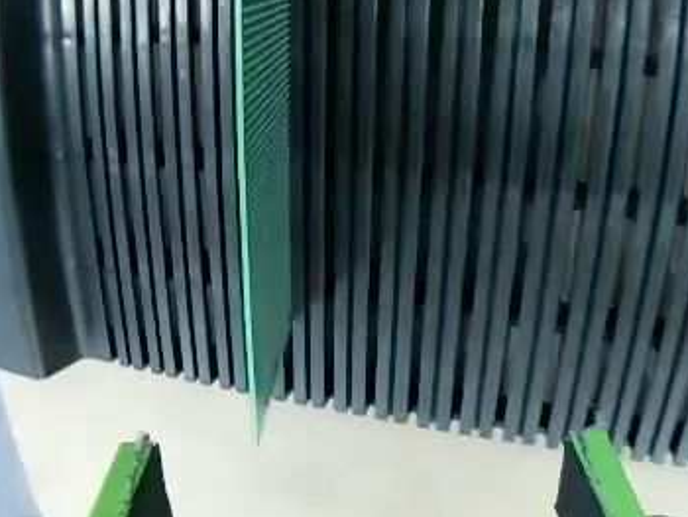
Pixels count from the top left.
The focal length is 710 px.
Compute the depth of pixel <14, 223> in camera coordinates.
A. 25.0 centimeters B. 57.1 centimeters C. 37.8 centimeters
A.
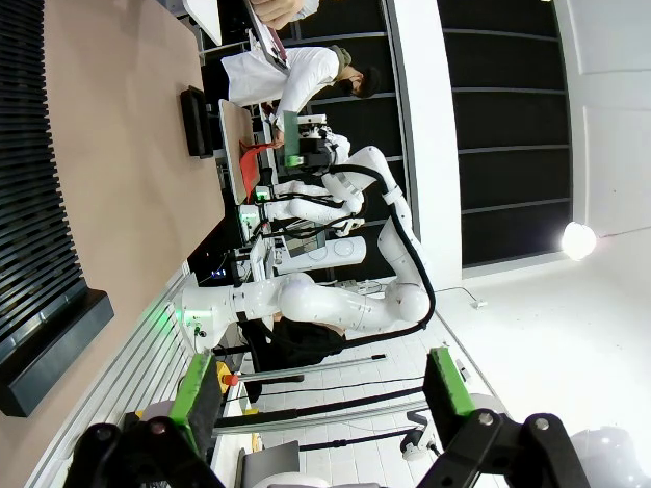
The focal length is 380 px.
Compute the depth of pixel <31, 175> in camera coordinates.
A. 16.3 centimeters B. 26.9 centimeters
B.
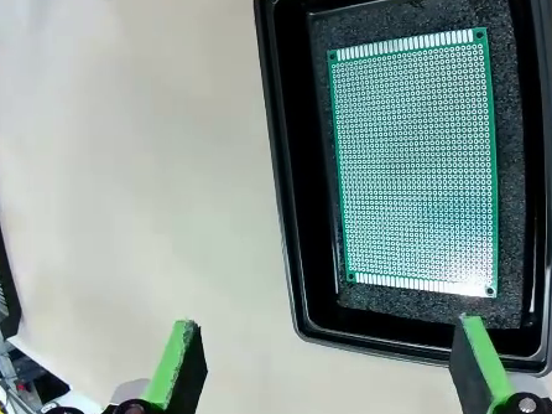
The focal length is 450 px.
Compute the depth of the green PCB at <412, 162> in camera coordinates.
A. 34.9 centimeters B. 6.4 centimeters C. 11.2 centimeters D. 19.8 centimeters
D.
